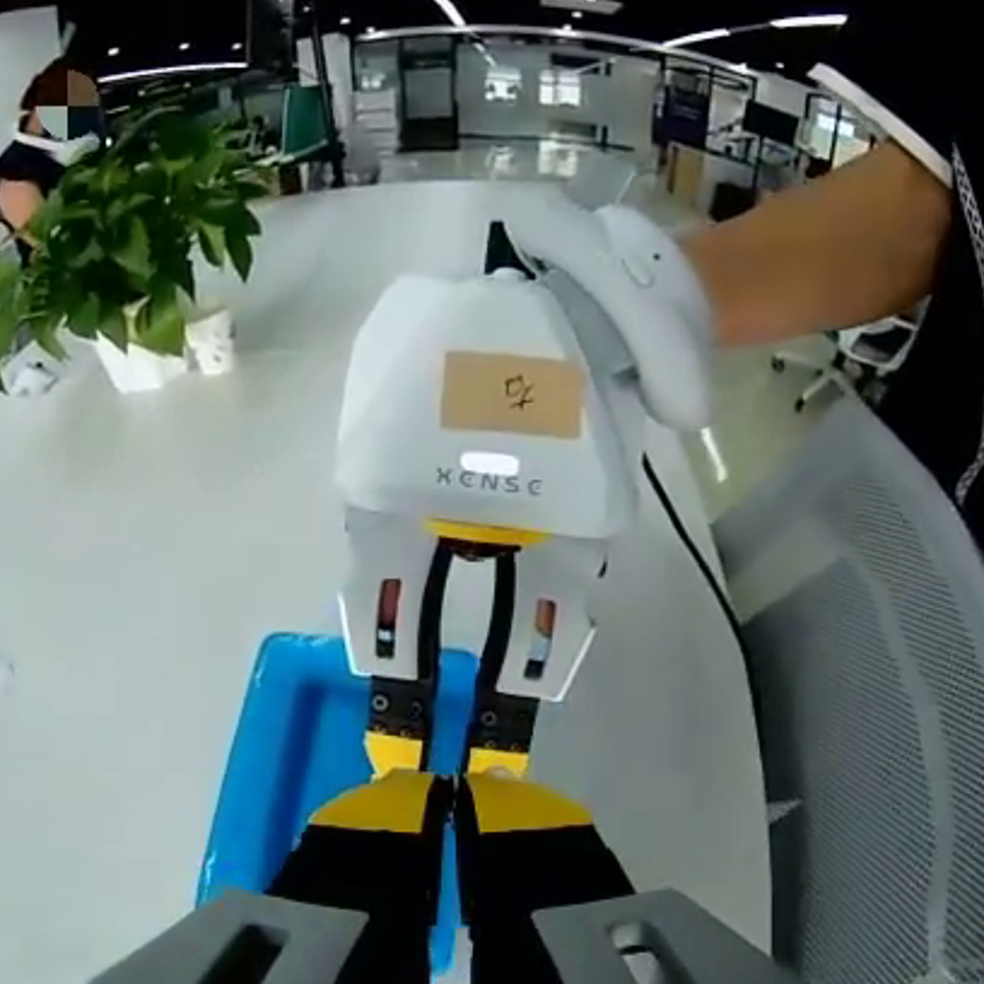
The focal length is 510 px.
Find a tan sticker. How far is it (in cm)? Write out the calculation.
Position in the image: (493, 391)
Edges: (445, 388), (582, 400)
Span in the image = sqrt((582 - 445)^2 + (400 - 388)^2) = 138 px
Real span ≈ 2.5 cm
Distance from the camera = focal length * real span / span in the image = 510 * 2.5 / 138 = 9.2 cm
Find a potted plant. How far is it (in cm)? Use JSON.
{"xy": [116, 235], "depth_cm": 34.2}
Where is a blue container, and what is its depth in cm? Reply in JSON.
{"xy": [300, 753], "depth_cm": 27.5}
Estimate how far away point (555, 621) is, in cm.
16.1
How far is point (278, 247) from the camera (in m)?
0.905
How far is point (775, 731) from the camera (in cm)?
29.0
